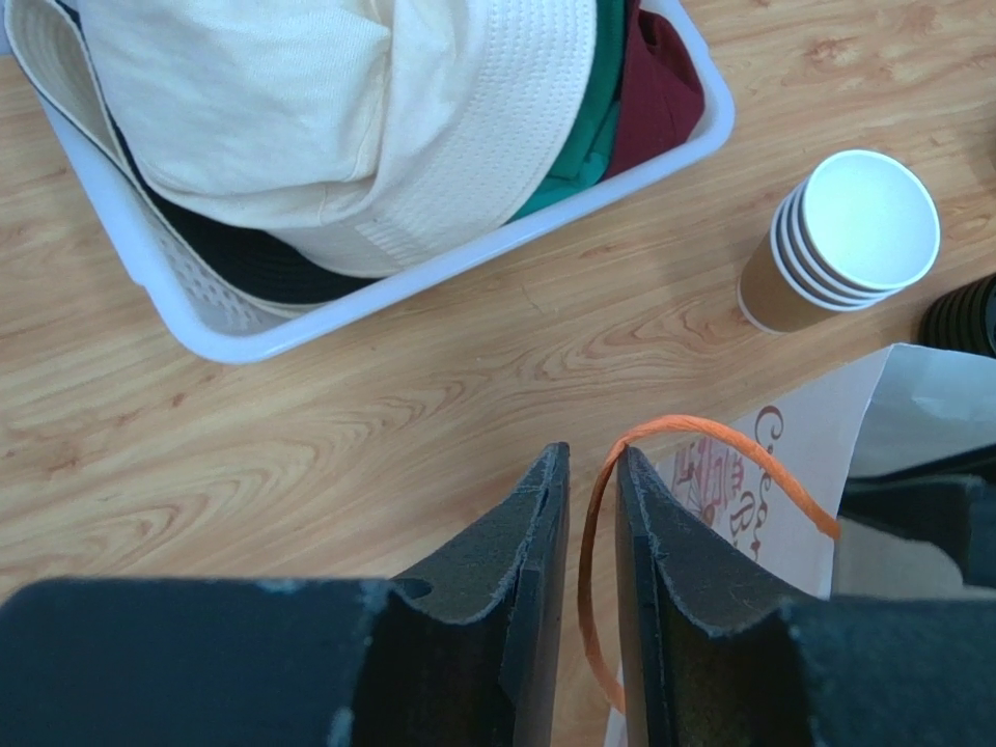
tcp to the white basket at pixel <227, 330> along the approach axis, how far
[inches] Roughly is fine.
6 in
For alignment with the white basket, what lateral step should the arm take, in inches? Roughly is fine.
Left 8 in
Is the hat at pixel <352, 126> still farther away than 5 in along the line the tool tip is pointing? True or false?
True
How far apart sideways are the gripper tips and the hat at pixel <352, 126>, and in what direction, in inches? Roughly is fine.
Left 4 in
